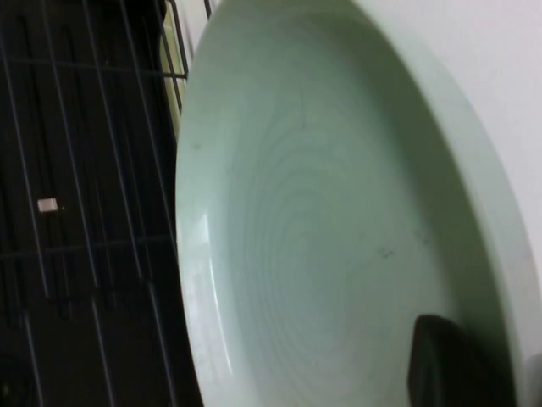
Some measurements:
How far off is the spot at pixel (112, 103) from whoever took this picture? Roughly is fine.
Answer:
38 centimeters
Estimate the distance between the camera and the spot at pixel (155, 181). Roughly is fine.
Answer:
39 centimeters
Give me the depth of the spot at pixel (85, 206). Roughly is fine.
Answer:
35 centimeters
